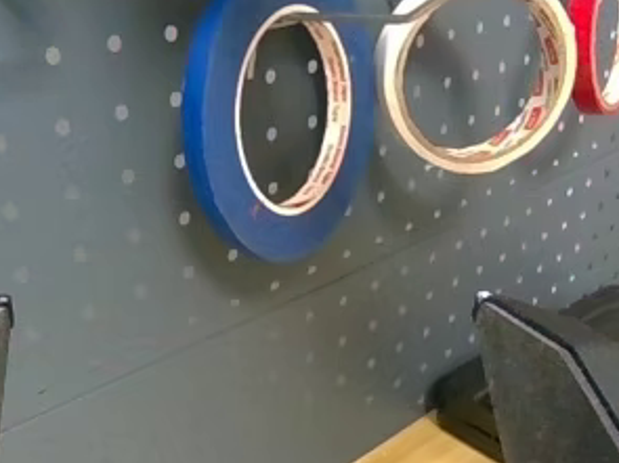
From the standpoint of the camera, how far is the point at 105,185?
0.951 feet

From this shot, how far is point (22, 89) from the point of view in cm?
25.8

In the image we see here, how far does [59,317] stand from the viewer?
29.0 centimetres

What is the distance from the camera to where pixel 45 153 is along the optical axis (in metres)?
0.268

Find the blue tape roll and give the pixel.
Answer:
(275, 109)

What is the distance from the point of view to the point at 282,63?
334 mm

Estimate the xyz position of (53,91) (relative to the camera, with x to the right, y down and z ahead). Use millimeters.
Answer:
(-83, -46, 266)

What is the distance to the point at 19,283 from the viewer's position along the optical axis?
273mm

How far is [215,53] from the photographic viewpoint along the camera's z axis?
0.975 ft

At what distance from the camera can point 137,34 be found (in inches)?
11.26
